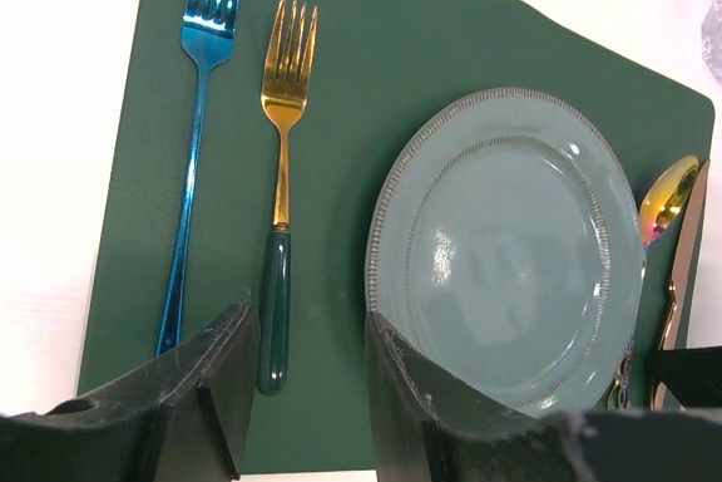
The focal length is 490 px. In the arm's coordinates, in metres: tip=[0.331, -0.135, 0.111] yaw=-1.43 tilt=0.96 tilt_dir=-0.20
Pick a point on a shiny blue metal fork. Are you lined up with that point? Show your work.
Shiny blue metal fork: at (194, 147)
Spot straight below the gripper: (231, 294)
Offset right in the image ≈ -0.019 m
Offset up in the image ≈ 0.069 m
Image right, in the arm's axes = (cos(yaw), sin(yaw)) = (cos(-1.43), sin(-1.43)) = (0.140, -0.990)
Image up, in the arm's axes = (-sin(yaw), cos(yaw)) = (0.990, 0.140)
Move = offset right * image right + offset up * image up = -0.019 * (0.140, -0.990) + 0.069 * (0.990, 0.140) = (0.066, 0.028) m
Goal = tip + move = (0.331, -0.135) + (0.066, 0.028) = (0.397, -0.107) m
Length of the move = sqrt(0.066^2 + 0.028^2) = 0.072 m
Lined up (within 0.02 m)? 0.072 >= 0.02, so no
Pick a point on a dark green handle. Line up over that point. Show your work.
Dark green handle: at (276, 304)
Spot straight below the gripper: (231, 294)
Offset right in the image ≈ 0.021 m
Offset up in the image ≈ -0.005 m
Image right, in the arm's axes = (cos(yaw), sin(yaw)) = (cos(-1.43), sin(-1.43)) = (0.140, -0.990)
Image up, in the arm's axes = (-sin(yaw), cos(yaw)) = (0.990, 0.140)
Move = offset right * image right + offset up * image up = 0.021 * (0.140, -0.990) + (-0.005) * (0.990, 0.140) = (-0.002, -0.021) m
Goal = tip + move = (0.331, -0.135) + (-0.002, -0.021) = (0.329, -0.156) m
Length of the move = sqrt((-0.002)^2 + (-0.021)^2) = 0.021 m
Lined up before the move (within 0.02 m)? 0.021 >= 0.02, so no
